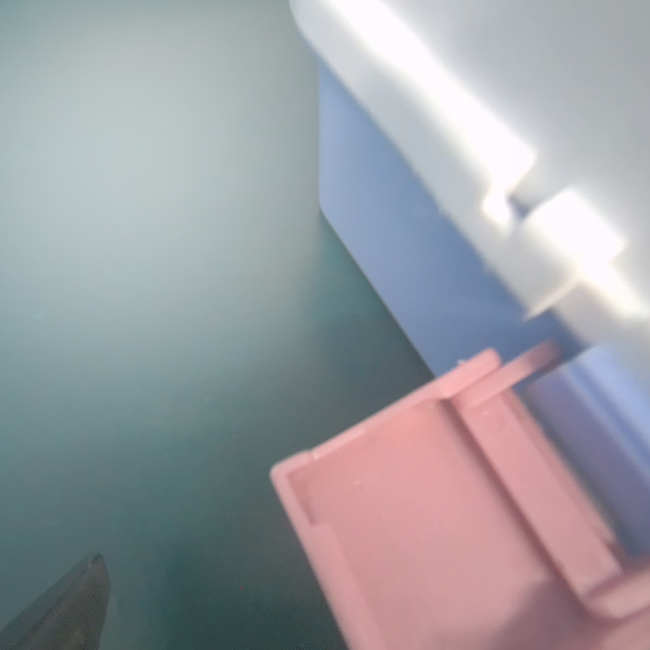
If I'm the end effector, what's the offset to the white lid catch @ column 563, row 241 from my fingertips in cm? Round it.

4 centimetres right, then 8 centimetres up, then 1 centimetre back.

